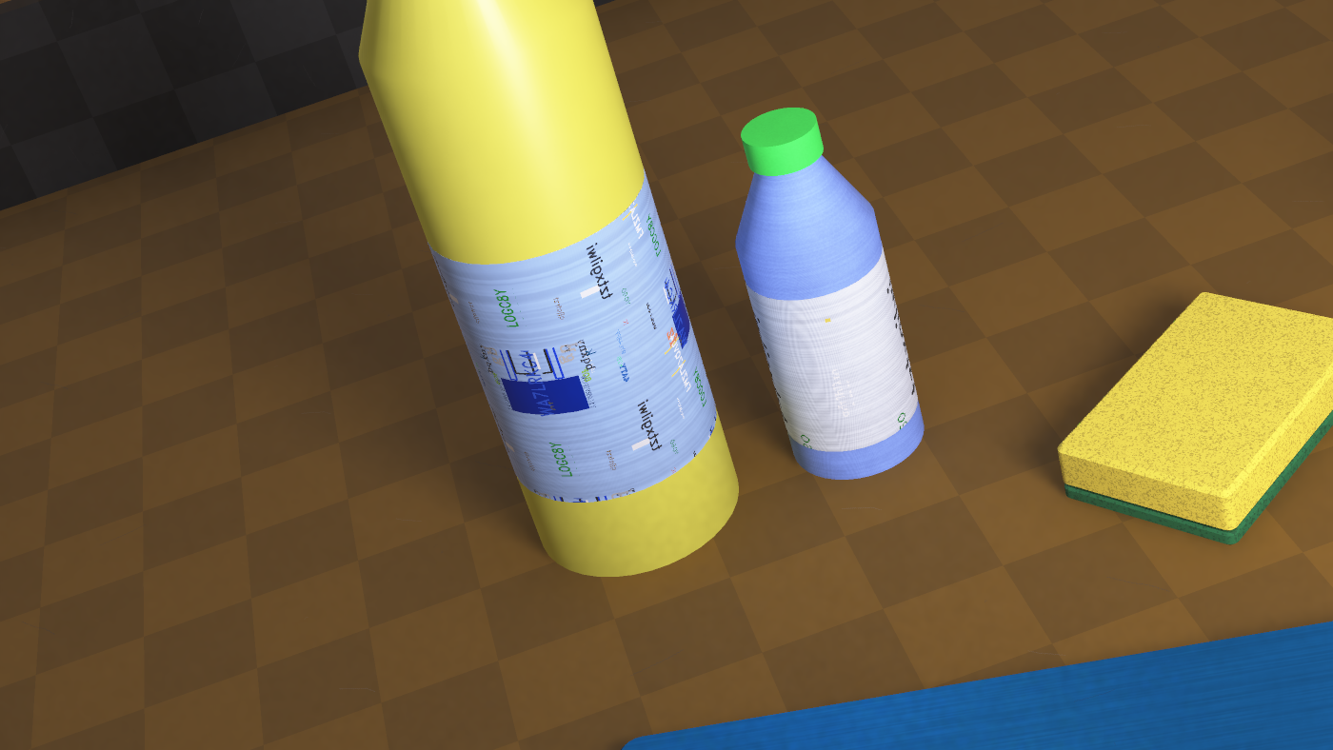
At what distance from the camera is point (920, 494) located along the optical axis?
82.0 cm

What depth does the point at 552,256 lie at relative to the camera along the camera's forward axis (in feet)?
2.432

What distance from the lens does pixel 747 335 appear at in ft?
3.115

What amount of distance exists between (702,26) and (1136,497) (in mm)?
572

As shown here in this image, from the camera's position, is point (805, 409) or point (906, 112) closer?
point (805, 409)

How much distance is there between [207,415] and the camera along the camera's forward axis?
1.018m

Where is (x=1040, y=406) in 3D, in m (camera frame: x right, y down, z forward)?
(0.157, 0.013, 0.847)

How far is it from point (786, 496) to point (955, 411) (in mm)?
83

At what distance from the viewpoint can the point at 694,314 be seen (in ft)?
3.205

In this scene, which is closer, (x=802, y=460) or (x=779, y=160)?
(x=779, y=160)

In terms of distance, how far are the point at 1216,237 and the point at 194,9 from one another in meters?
0.664

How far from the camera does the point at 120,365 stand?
1.085 metres

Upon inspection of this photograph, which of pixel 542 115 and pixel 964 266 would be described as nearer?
pixel 542 115

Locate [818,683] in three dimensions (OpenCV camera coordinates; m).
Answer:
(0.056, 0.114, 0.745)

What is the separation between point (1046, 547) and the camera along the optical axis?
0.774 m

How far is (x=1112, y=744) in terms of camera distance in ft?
2.191

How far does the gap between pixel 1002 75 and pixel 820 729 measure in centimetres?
49.9
